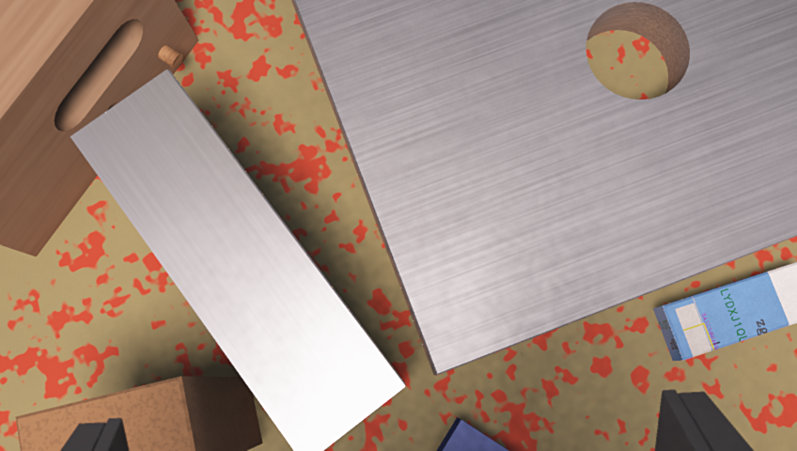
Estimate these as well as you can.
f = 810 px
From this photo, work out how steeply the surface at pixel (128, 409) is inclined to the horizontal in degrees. 0
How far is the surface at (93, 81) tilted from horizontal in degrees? 0
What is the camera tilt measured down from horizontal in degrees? 79
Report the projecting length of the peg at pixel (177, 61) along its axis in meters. 0.007
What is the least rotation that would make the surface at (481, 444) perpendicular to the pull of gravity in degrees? 0
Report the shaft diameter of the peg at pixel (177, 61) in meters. 0.006
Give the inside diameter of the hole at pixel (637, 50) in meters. 0.039
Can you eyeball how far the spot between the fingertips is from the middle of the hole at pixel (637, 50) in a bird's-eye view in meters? 0.158
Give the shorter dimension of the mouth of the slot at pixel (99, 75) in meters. 0.018
